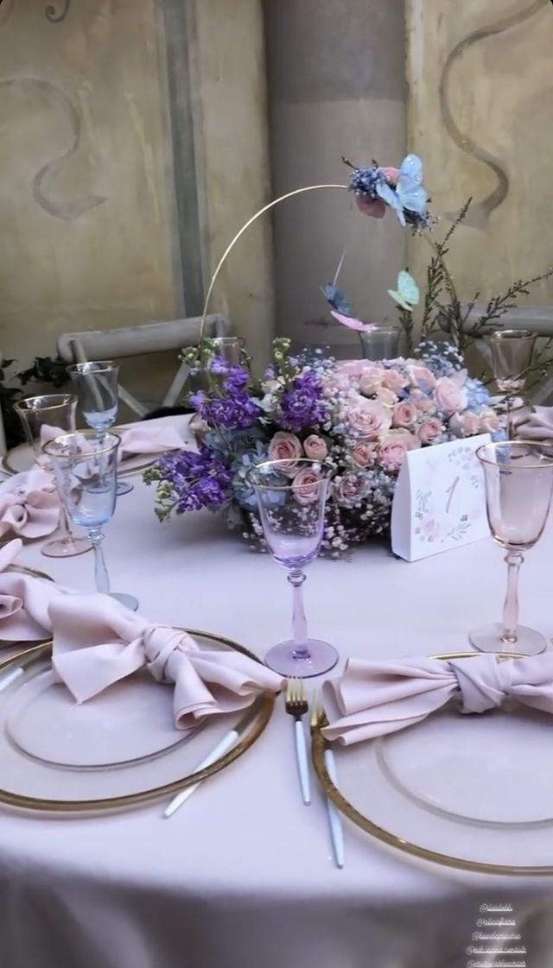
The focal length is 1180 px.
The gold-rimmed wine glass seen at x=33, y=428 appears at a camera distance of 1461 millimetres.
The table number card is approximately 109 millimetres in width.
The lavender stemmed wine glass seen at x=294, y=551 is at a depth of 1051 millimetres.
